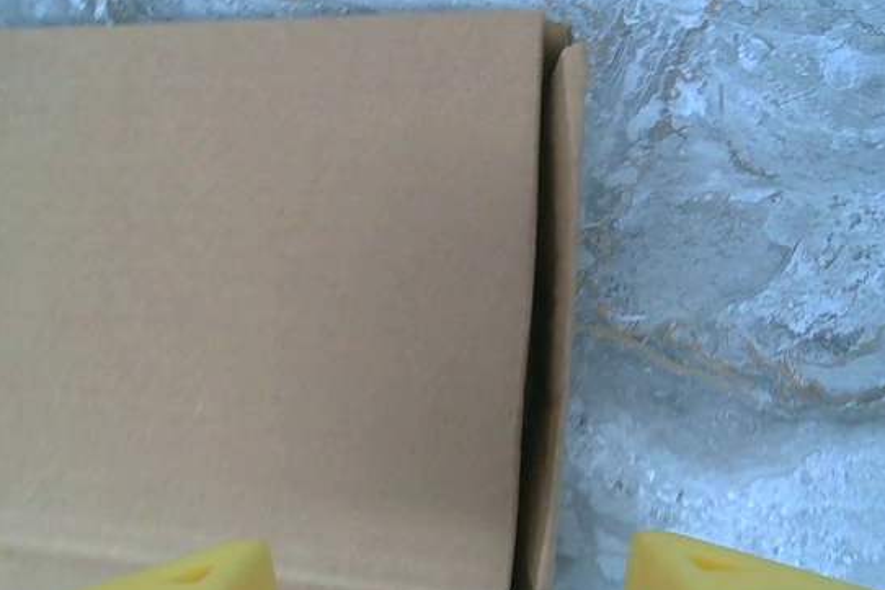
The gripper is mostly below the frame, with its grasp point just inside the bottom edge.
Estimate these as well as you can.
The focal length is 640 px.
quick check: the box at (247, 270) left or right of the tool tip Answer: left
